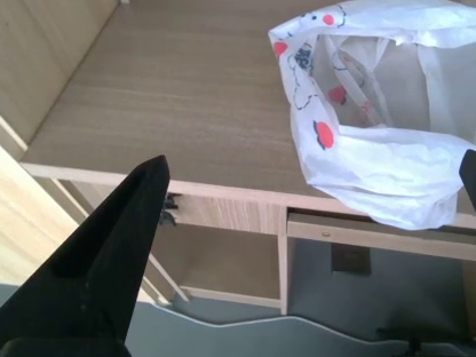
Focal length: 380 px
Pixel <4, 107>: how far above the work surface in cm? 4.9
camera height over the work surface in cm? 36.0
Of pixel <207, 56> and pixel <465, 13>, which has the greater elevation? pixel <465, 13>
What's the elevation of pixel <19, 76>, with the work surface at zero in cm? 5.8
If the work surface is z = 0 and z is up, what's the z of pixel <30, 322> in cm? 28.7
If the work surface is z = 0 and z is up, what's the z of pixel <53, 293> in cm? 28.5
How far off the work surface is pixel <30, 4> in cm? 10.1
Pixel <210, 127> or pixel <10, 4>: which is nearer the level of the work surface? pixel <210, 127>
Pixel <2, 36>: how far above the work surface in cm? 10.2
